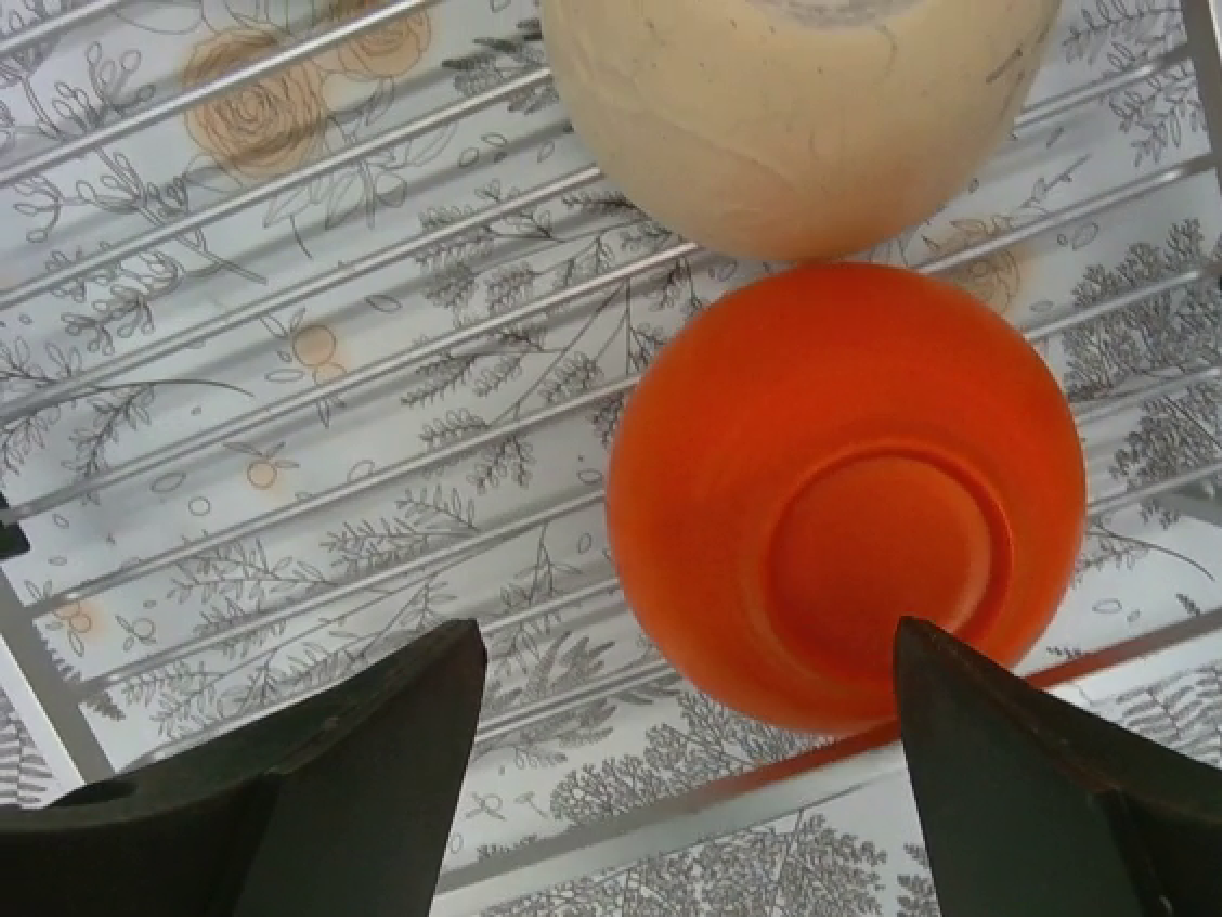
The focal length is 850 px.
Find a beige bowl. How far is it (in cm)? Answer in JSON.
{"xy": [776, 128], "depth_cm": 14.3}
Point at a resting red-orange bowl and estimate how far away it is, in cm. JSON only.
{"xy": [850, 454], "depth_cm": 15.6}
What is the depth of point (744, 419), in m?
0.161
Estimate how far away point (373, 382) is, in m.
0.247
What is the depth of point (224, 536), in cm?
25.7
